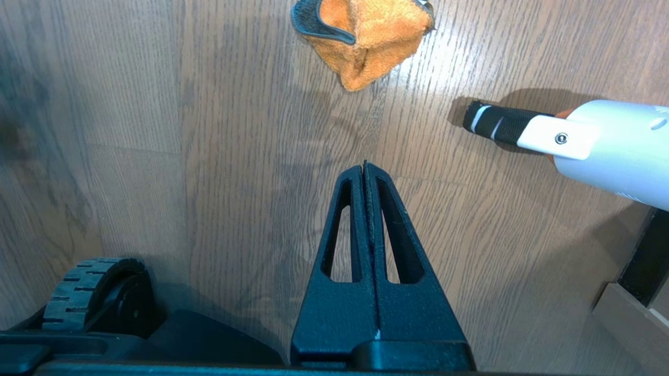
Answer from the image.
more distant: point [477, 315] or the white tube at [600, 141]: Point [477, 315]
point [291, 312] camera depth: 0.522 m
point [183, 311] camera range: 0.525 m
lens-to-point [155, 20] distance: 0.385 m
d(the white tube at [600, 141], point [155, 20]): 0.467 m
